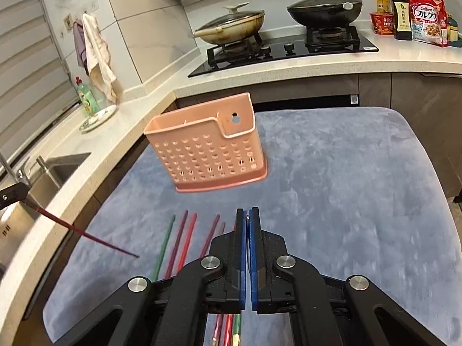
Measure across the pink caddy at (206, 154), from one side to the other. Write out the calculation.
Real size ≈ 16.1 cm
Edges: (194, 104), (215, 189)
Apparent size = sqrt((215 - 194)^2 + (189 - 104)^2) = 88 px
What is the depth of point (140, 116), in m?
0.711
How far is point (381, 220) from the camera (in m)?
0.294
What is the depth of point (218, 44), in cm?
94.0
